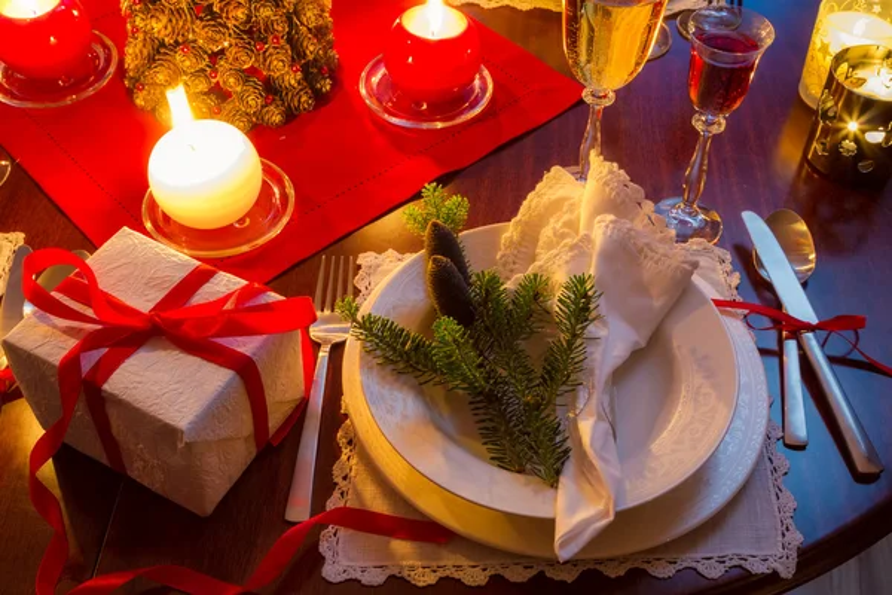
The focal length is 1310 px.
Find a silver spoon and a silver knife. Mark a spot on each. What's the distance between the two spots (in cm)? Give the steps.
Silver spoon: at (791, 360), depth ≈ 91.2 cm
Silver knife: at (812, 345), depth ≈ 91.9 cm
Offset across the image ≈ 1.9 cm
Depth offset = 91.9 - 91.2 = 0.7 cm
Total distance = √(offset across the image² + depth offset²) = √(1.9² + 0.7²) = 2.0 cm
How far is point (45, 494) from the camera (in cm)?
82.7
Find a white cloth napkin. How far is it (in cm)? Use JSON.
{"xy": [623, 310], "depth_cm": 86.8}
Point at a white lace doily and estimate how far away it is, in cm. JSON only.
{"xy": [485, 563], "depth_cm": 80.9}
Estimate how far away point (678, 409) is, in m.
0.83
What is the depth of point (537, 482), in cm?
78.6
